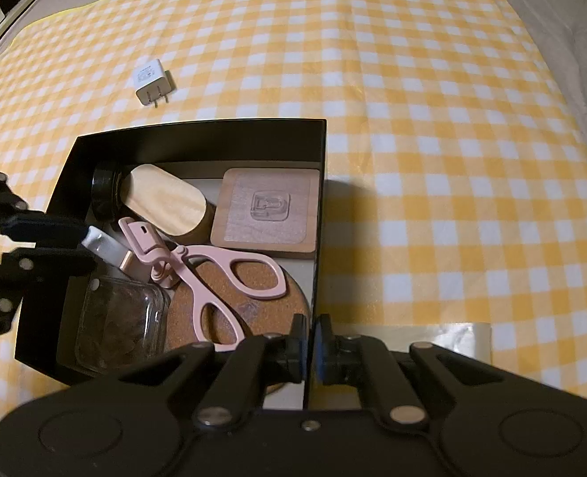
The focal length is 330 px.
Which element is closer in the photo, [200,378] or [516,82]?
[200,378]

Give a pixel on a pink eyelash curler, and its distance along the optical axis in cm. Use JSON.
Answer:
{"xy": [190, 279], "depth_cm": 20.8}

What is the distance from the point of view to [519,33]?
305 mm

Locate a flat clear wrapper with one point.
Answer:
[462,340]

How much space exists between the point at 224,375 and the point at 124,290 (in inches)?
7.52

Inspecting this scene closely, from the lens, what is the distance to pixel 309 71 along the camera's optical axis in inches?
11.57

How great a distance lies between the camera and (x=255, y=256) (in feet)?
0.710

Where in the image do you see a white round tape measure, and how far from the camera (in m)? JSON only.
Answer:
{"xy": [105, 249], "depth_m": 0.193}

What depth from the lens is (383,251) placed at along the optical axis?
223mm

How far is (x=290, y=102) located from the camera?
0.921ft

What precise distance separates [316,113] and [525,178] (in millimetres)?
194

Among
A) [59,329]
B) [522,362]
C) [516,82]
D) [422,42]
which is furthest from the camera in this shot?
[422,42]

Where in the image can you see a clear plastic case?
[121,322]

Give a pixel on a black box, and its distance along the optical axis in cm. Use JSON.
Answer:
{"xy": [201, 134], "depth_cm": 21.1}

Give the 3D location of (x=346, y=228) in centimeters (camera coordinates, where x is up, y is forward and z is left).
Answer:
(0.7, 23.2, -3.8)

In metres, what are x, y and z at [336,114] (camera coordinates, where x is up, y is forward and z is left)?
(0.108, 0.271, -0.036)

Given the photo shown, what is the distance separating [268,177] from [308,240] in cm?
5.7

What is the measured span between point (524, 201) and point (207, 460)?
11.00 inches

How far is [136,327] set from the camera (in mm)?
214

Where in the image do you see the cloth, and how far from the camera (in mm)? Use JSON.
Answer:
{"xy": [417, 109], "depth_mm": 266}

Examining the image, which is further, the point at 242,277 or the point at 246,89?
the point at 246,89

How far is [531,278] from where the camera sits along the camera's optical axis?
20.1 cm

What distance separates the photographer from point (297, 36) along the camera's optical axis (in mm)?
319
